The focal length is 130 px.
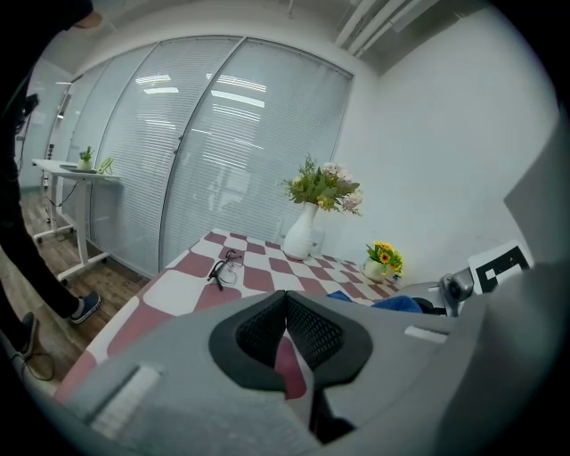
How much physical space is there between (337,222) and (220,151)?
100.2 cm

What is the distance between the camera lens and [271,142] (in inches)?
33.64

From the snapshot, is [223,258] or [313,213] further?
[313,213]

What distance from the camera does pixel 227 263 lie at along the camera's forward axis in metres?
0.289

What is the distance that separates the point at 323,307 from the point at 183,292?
201mm

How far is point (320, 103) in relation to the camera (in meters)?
0.840

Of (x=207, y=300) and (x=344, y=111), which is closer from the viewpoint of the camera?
(x=207, y=300)

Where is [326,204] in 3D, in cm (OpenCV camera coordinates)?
(13.1, -7.2, 41.1)

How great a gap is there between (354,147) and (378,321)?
1.233 m

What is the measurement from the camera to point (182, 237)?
0.874m

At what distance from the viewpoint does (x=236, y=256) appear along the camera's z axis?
0.330m

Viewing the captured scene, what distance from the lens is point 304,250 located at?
45.7 cm

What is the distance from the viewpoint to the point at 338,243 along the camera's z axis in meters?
0.936

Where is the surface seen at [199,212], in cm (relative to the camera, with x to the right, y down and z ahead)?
(-60.8, -10.6, 86.6)

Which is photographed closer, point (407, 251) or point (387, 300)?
point (387, 300)

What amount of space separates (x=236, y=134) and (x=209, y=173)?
0.327 m

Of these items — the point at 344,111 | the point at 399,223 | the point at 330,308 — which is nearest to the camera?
the point at 330,308

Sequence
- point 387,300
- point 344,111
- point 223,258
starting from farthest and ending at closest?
point 344,111, point 223,258, point 387,300

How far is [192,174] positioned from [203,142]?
0.234 meters

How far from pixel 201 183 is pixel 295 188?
29.35 inches

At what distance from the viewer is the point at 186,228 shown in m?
0.868

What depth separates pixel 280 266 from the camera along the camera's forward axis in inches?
14.48

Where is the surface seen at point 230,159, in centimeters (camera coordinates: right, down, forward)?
(-37.7, -46.4, 83.2)
